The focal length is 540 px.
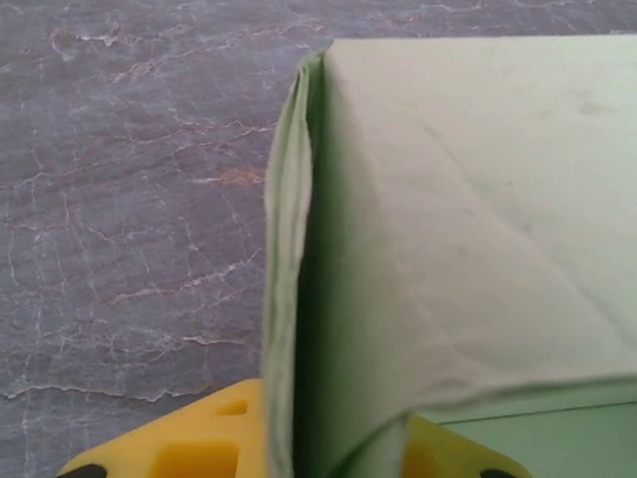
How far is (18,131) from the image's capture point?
0.249m

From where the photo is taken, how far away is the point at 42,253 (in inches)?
8.55

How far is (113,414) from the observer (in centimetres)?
18.9

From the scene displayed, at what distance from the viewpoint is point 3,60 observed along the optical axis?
0.898 feet

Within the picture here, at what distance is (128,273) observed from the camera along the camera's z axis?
0.719 feet

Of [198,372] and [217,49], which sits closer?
[198,372]

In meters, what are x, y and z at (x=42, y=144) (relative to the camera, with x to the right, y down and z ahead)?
(-0.133, -0.045, 0.248)

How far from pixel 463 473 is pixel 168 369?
0.494 feet

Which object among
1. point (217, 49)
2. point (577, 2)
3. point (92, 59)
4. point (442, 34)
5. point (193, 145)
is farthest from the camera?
point (577, 2)

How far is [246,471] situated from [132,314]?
0.509 ft

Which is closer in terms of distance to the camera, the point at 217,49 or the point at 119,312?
the point at 119,312

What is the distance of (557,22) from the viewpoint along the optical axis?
0.376 m

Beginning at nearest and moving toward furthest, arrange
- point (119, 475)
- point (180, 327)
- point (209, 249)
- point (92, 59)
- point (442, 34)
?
point (119, 475)
point (180, 327)
point (209, 249)
point (92, 59)
point (442, 34)

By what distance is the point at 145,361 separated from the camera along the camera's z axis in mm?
201

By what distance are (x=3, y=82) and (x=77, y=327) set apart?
0.149 meters

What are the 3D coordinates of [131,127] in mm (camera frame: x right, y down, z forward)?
(-94, -56, 262)

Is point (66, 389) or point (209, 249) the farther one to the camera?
point (209, 249)

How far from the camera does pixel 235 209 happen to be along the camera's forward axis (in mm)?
245

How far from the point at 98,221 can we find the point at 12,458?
0.097m

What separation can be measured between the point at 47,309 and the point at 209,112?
127 millimetres

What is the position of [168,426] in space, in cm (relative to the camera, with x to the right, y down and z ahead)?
(-2.2, 2.7, 7.8)

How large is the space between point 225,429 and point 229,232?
16.5cm

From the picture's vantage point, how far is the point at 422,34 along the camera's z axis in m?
0.342
